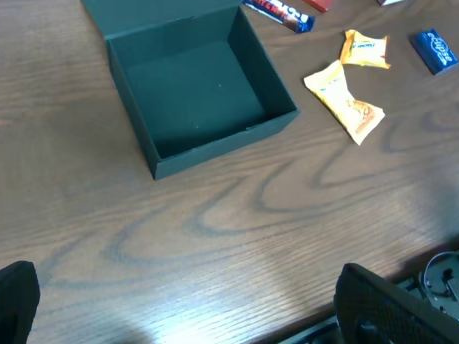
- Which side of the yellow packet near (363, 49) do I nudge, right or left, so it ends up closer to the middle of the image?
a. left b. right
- b
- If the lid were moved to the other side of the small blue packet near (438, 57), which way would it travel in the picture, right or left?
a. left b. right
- b
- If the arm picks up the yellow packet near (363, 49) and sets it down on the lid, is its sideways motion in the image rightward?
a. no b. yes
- a
